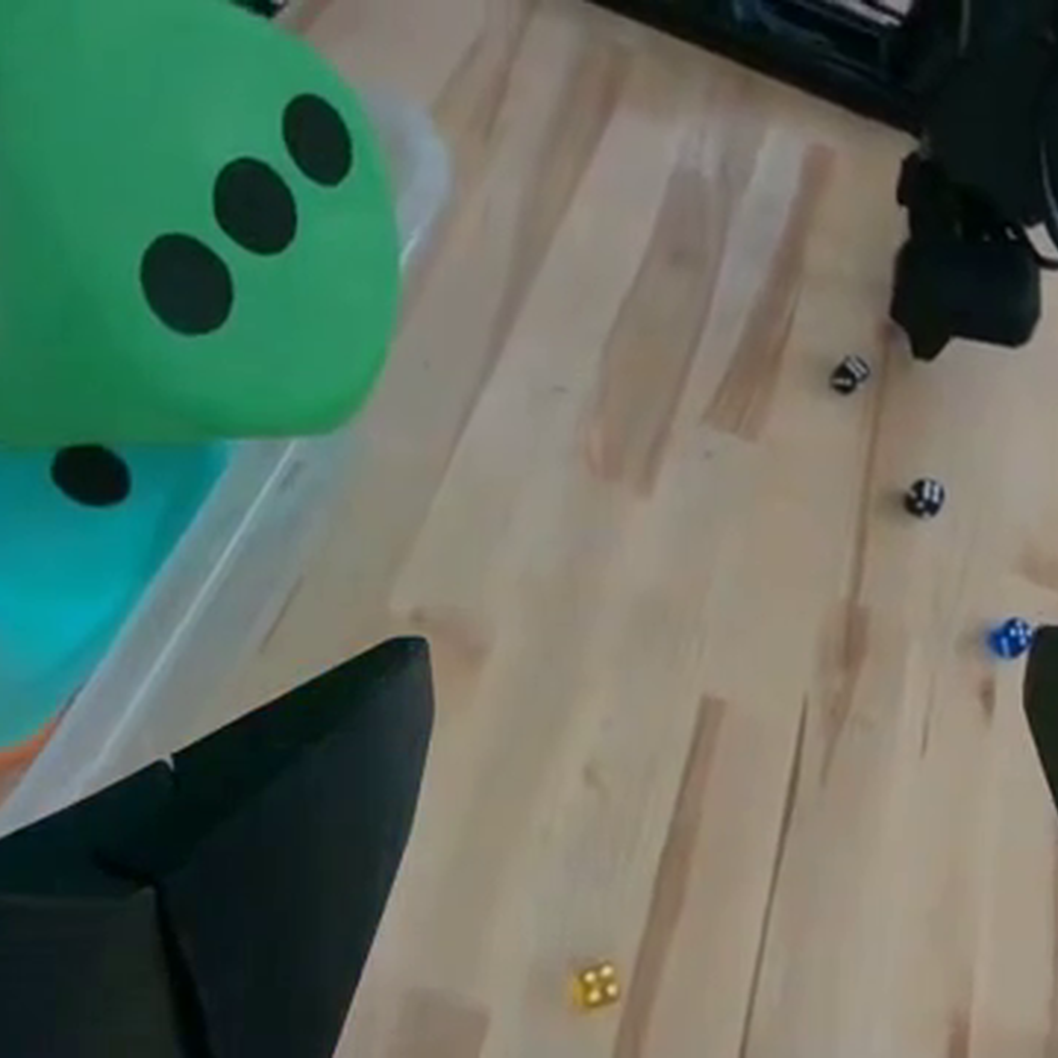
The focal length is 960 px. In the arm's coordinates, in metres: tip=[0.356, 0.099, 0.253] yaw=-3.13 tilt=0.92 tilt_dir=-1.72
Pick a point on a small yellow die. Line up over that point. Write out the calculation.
Small yellow die: at (598, 988)
Spot straight below the gripper: (533, 963)
Offset right in the image ≈ 0.023 m
Offset up in the image ≈ -0.007 m
Image right, in the arm's axes = (cos(yaw), sin(yaw)) = (cos(-3.13), sin(-3.13)) = (-1.000, -0.012)
Image up, in the arm's axes = (-sin(yaw), cos(yaw)) = (0.012, -1.000)
Move = offset right × image right + offset up × image up = 0.023 × (-1.000, -0.012) + (-0.007) × (0.012, -1.000) = (-0.023, 0.007) m
Goal = tip + move = (0.356, 0.099) + (-0.023, 0.007) = (0.333, 0.106) m
Distance to move = √((-0.023)² + 0.007²) = 0.024 m
Lined up to begin with (within 0.02 m)? 0.024 ≥ 0.02, so no
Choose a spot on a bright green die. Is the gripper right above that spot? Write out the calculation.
Bright green die: at (101, 195)
Spot straight below the gripper: (533, 963)
Offset right in the image ≈ -0.095 m
Offset up in the image ≈ 0.076 m
Image right, in the arm's axes = (cos(yaw), sin(yaw)) = (cos(-3.13), sin(-3.13)) = (-1.000, -0.012)
Image up, in the arm's axes = (-sin(yaw), cos(yaw)) = (0.012, -1.000)
Move = offset right × image right + offset up × image up = -0.095 × (-1.000, -0.012) + 0.076 × (0.012, -1.000) = (0.096, -0.075) m
Goal = tip + move = (0.356, 0.099) + (0.096, -0.075) = (0.452, 0.024) m
Distance to move = √(0.096² + (-0.075)²) = 0.122 m
Lined up (within 0.02 m)? 0.122 ≥ 0.02, so no
